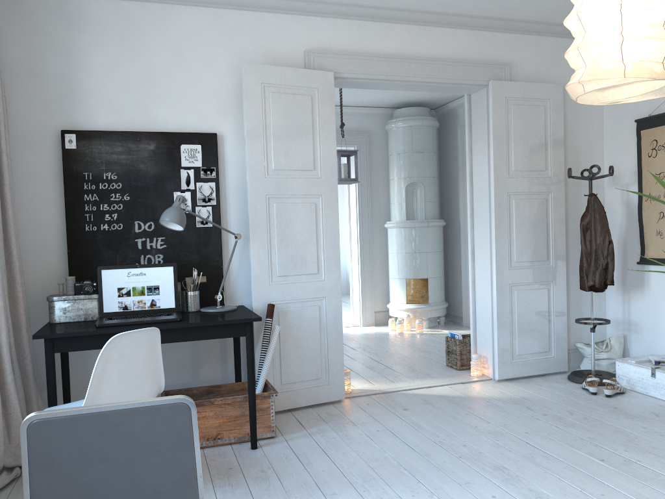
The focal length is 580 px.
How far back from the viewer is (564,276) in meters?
4.69

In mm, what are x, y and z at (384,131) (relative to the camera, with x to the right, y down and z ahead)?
(683, -1677, 7519)

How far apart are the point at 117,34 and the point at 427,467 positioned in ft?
10.5

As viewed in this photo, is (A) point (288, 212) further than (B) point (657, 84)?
Yes

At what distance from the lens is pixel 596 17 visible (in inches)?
63.5

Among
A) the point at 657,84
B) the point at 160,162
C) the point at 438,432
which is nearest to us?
the point at 657,84

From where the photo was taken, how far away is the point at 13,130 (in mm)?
3511

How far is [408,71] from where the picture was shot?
14.0ft

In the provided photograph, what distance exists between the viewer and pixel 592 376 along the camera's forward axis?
4222mm

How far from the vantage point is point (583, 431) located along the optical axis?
11.1 ft

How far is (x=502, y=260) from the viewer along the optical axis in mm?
4506

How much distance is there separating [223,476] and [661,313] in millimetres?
3479

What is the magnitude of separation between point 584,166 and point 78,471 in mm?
4531

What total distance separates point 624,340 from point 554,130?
1822mm

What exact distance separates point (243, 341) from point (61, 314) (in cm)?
119

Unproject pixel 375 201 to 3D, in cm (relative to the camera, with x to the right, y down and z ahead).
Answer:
(56, -76, 751)

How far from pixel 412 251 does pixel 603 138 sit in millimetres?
2708

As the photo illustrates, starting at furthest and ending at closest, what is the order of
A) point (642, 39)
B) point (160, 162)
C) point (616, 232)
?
point (616, 232) → point (160, 162) → point (642, 39)

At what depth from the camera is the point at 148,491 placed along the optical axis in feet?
5.11

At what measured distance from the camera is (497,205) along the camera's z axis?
4476 mm

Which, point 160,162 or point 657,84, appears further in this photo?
point 160,162

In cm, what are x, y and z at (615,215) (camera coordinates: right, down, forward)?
(235, -37, 478)

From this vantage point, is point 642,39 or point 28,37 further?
point 28,37
